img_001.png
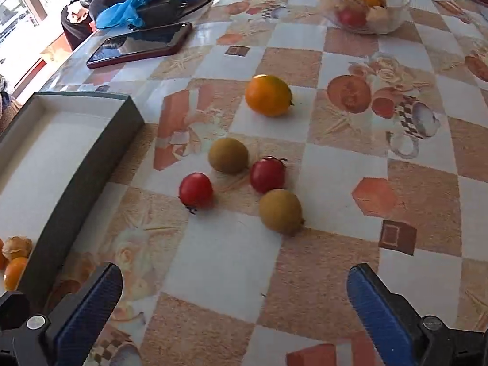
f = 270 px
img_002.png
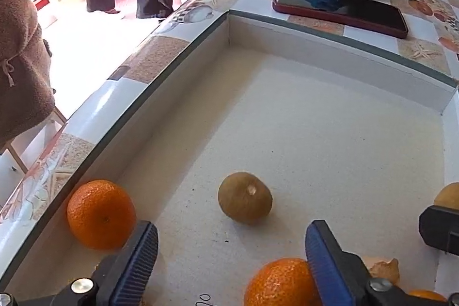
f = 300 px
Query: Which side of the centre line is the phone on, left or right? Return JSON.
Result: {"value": "right"}
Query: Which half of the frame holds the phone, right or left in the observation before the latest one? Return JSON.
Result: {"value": "left"}
